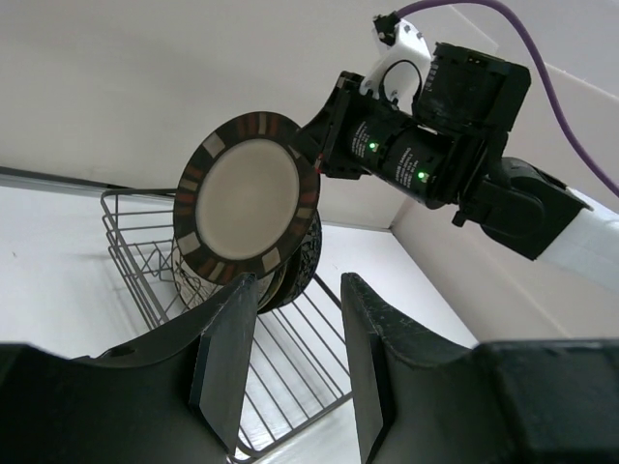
Prompt: Tell me the distance from the camera to the dark-rimmed plate at pixel (247,198). (in inches) Round it.
Response: 19

Prompt: Give the depth of point (516,217) relative to the camera. (in inches) Round it.
Response: 11

Prompt: How far apart, point to point, are point (7,188) and point (373,154) (inches)? Round it.
Response: 23

Prompt: Okay, point (170,367) versus point (292,304): which one's closer to the camera?
Response: point (170,367)

Prompt: How far is point (191,129) from where the picture was taken (inches)? Round it.
Response: 28

